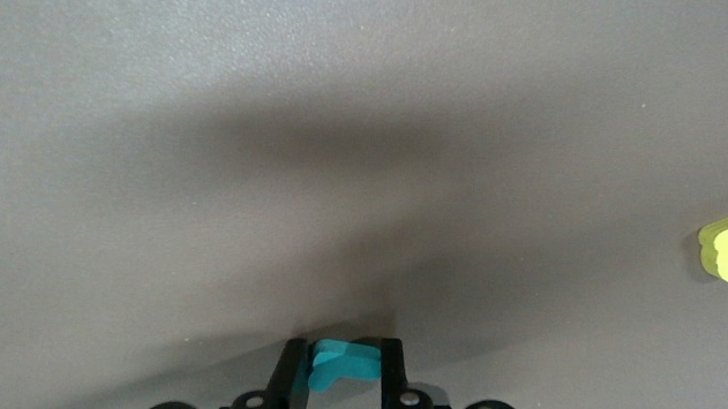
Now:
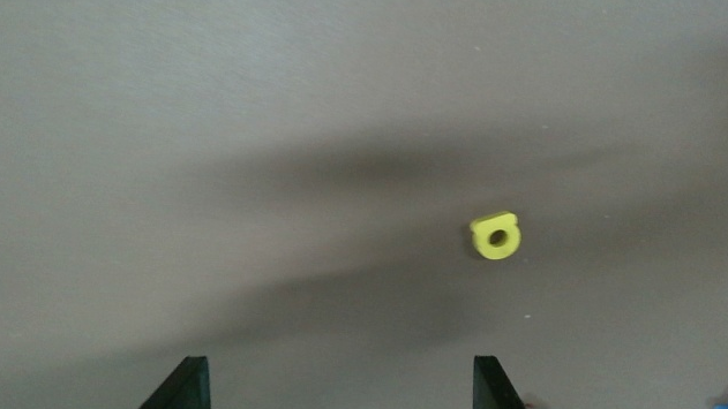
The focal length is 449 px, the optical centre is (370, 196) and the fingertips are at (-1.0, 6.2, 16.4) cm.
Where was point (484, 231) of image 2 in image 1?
[726, 244]
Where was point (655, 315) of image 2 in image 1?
out of view
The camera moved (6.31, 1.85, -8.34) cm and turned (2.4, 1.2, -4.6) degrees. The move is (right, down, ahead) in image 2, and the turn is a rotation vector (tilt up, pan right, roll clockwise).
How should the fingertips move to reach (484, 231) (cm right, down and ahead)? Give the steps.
In image 1: (726, 244)
Lens distortion: small
Without the rotation = (726, 244) rotated by (-2.4, -1.2, 4.6) degrees = (708, 290)
Disparity in x = 708 - 484 = 224 px
Pixels from centre = 708 - 370 = 338 px
Depth = (focal length × move right - pixels from centre × move ahead) / disparity = (449 × 6.31 - 338 × (-8.34)) / 224 = (2833.19 - (-2818.92)) / 224 = 5652.11 / 224 = 25.2 cm
Right of the camera = (x - centre x) × depth / focal length = (484 - 370) × 25.2 / 449 = 6.4 cm
Down from the camera = (y - centre y) × depth / focal length = (231 - 196) × 25.2 / 449 = 2.0 cm
Offset = (right, down, depth) - fingertips = (6.4, 2.0, 25.2) - (-1.0, 6.2, 16.4) = (7.4, -4.2, 8.8) cm
Is that point where the fingertips would close? no
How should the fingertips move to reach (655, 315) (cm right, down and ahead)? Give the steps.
In image 1: out of view, so can't triangulate
Depth ≈ 28.6 cm
Right of the camera ≈ 18.4 cm
Down from the camera ≈ 7.7 cm
Offset = (right, down, depth) - fingertips = (18.4, 7.7, 28.6) - (-1.0, 6.2, 16.4) = (19.4, 1.5, 12.2) cm
Is that point where the fingertips would close? no
